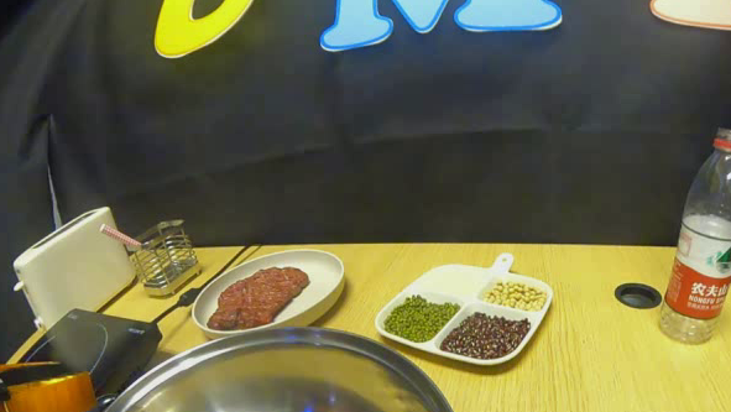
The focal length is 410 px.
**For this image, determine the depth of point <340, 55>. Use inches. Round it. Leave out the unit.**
24

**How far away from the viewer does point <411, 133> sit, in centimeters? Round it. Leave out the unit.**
60

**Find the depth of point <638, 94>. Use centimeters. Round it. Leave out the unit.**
44

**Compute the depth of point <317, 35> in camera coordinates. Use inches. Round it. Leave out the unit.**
24

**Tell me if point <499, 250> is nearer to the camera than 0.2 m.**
No

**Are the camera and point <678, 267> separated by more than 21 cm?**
Yes

